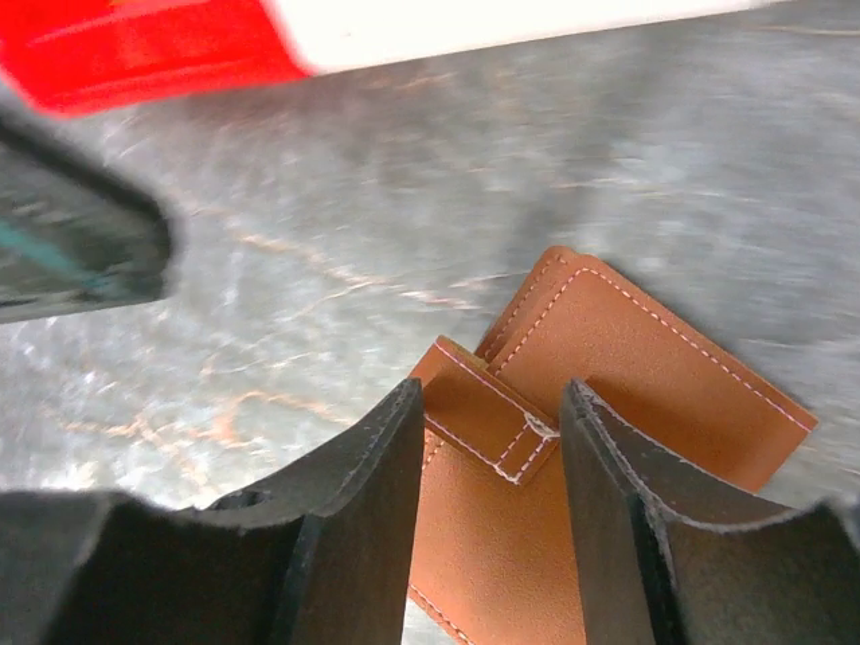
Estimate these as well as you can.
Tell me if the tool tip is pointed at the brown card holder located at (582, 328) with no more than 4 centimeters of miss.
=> Yes.
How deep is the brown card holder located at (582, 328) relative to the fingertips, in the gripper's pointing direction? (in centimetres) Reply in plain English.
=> The brown card holder located at (582, 328) is 1.4 centimeters ahead.
